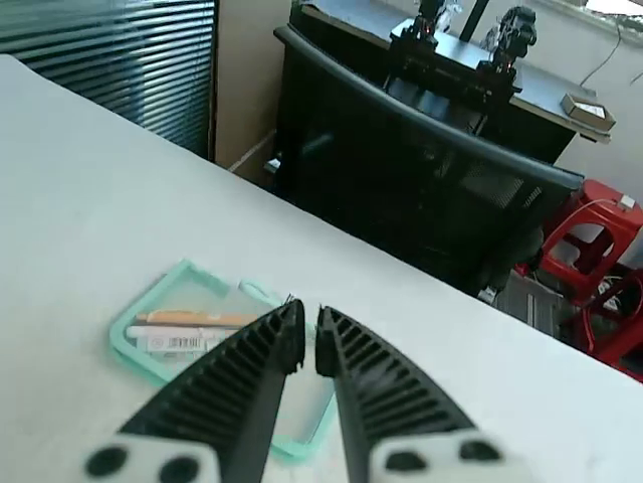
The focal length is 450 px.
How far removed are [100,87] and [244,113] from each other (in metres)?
0.51

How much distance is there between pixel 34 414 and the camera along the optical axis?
34.7 centimetres

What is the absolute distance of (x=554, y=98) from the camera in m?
1.47

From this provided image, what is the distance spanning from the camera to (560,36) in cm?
165.1

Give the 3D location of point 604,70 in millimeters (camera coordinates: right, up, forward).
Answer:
(1015, 638, 1696)

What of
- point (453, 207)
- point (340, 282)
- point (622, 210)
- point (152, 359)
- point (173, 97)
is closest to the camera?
point (152, 359)

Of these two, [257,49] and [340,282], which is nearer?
[340,282]

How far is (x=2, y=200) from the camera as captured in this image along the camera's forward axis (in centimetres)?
48.1

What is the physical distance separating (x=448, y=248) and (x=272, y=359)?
0.75 meters

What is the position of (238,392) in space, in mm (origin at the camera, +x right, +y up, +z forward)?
(-20, -32, 95)

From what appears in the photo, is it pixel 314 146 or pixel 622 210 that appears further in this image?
pixel 622 210

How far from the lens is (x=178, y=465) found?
0.236ft

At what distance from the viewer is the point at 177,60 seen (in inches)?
48.25

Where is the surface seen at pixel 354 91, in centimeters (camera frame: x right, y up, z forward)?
(3.1, 22.1, 66.7)

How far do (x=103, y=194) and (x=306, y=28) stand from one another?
1.27 metres

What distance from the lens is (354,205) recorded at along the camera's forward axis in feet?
2.77

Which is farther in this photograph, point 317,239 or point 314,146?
point 314,146

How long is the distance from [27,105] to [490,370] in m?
0.68

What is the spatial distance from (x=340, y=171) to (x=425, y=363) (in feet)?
1.37

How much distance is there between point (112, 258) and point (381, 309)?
30.5 cm

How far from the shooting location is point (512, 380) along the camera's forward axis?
1.757ft

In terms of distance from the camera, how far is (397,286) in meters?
0.59

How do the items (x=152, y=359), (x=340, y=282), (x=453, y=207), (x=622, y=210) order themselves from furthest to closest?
(x=622, y=210)
(x=453, y=207)
(x=340, y=282)
(x=152, y=359)
